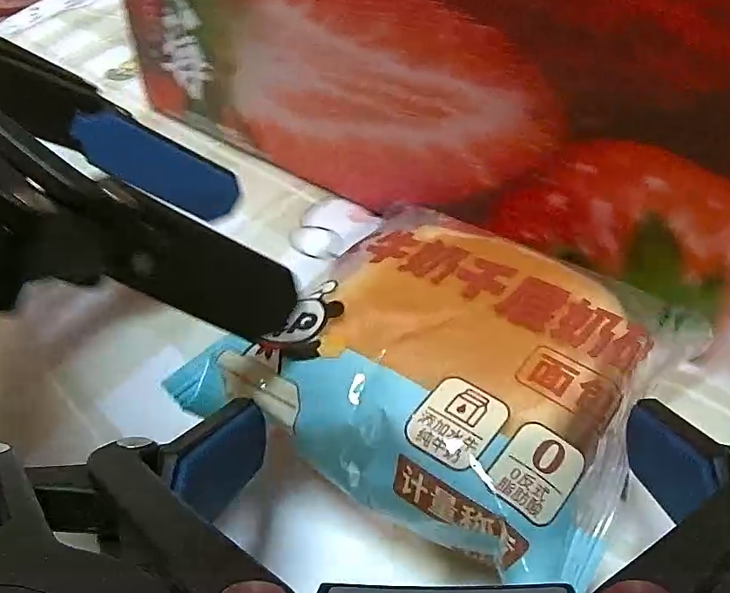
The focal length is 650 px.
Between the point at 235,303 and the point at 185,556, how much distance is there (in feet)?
0.270

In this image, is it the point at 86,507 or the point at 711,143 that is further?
the point at 711,143

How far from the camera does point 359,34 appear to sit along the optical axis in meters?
0.198

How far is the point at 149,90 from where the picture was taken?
0.327 metres

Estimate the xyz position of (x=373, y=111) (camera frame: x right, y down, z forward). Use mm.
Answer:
(2, -63, 217)

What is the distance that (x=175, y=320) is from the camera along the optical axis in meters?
0.225

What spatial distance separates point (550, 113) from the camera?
0.168m

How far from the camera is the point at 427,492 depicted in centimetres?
13.0

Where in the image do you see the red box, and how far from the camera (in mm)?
[477, 63], 174 mm

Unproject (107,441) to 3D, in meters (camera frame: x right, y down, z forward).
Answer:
(-0.082, 0.046, 0.192)

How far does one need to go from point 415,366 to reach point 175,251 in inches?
2.22

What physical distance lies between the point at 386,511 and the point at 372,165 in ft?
0.450

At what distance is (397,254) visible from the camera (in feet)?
0.542

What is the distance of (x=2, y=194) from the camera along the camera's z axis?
9.5cm

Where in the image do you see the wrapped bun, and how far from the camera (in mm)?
(477, 395), 133 mm

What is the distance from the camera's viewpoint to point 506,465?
125 mm

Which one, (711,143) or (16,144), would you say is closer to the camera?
(16,144)

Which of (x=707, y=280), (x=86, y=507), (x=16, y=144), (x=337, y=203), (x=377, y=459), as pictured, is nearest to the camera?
(x=86, y=507)

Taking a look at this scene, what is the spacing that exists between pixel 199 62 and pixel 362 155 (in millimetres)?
100
